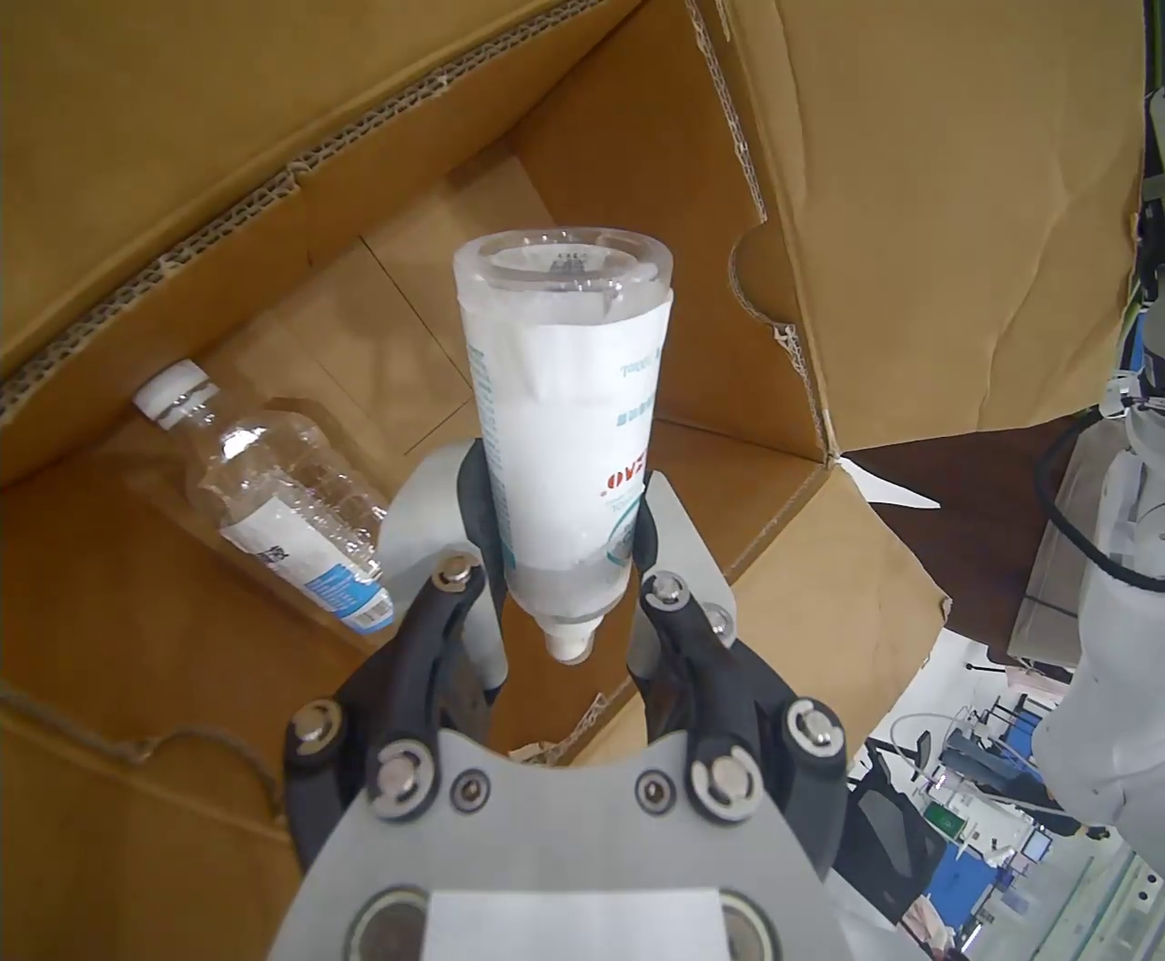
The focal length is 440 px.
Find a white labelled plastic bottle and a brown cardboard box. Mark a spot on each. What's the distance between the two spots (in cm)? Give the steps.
White labelled plastic bottle: pixel (564, 383), depth ~ 8.2 cm
Brown cardboard box: pixel (228, 119), depth ~ 8.0 cm
Offset in the image plane ~ 8.7 cm
Depth offset = 8.2 - 8.0 = 0.2 cm
Straight-line distance = sqrt(offset in the image plane**2 + depth offset**2) = sqrt(8.7**2 + 0.2**2) = 8.7 cm
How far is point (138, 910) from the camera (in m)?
0.097
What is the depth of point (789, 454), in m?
0.265
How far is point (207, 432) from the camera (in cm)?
19.7
